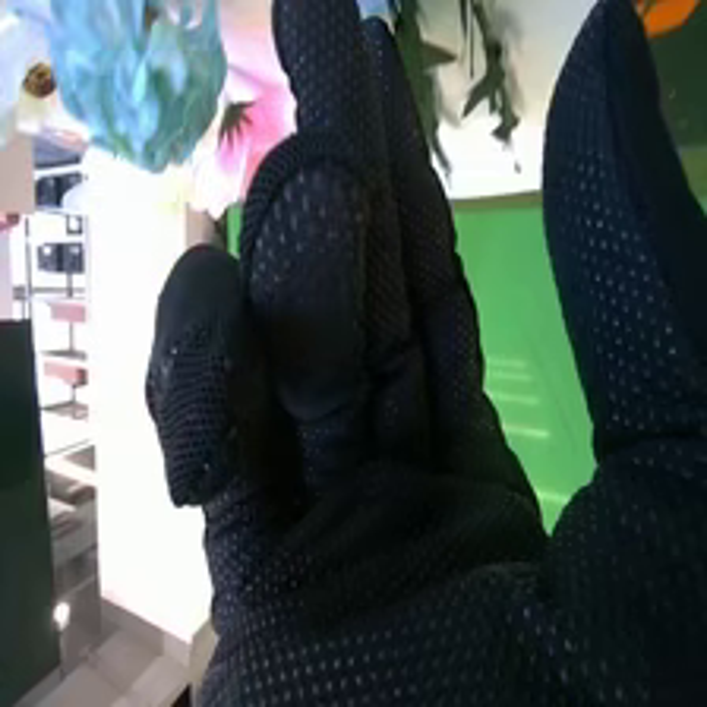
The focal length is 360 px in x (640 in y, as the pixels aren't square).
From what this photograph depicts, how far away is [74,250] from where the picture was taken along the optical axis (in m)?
4.004

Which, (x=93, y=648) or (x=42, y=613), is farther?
(x=93, y=648)

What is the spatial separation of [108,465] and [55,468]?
1.662 metres

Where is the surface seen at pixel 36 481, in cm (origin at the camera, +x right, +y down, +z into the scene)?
(-55.4, 12.7, 61.1)

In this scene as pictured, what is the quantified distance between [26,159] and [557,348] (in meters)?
2.133

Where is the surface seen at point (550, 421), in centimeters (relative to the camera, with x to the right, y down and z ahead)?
(36.4, 7.5, 66.6)

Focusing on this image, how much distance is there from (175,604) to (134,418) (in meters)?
0.964

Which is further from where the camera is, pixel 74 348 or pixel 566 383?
pixel 74 348

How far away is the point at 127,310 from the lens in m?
2.951

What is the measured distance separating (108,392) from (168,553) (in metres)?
0.938

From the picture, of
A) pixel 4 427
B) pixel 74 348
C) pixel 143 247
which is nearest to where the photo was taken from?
pixel 4 427

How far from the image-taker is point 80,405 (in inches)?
159.05

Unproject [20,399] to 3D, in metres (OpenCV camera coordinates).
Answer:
(-0.566, 0.046, 0.595)

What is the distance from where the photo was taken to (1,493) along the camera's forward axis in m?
0.573

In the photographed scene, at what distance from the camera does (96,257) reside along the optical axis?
2.995 m

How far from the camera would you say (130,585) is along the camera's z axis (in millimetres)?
3141

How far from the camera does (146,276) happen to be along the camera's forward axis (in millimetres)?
2892

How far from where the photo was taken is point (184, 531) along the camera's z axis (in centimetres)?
298.4

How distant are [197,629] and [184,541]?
0.462 meters

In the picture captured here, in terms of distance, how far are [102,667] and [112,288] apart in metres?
1.804

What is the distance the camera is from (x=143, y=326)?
9.609 ft

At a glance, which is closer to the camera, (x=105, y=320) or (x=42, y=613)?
(x=42, y=613)

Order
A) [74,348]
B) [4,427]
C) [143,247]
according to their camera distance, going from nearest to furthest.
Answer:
1. [4,427]
2. [143,247]
3. [74,348]
